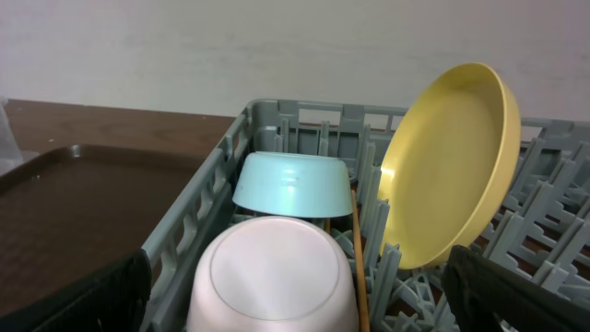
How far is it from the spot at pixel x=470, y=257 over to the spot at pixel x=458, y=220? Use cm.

16.3 centimetres.

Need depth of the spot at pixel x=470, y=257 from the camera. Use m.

0.082 metres.

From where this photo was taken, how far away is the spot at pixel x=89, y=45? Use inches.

23.8 inches.

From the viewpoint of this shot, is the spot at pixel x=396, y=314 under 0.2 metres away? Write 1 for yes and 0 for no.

0

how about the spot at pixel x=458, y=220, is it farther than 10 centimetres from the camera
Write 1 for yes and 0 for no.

1

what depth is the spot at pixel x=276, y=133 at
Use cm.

44.4 centimetres.

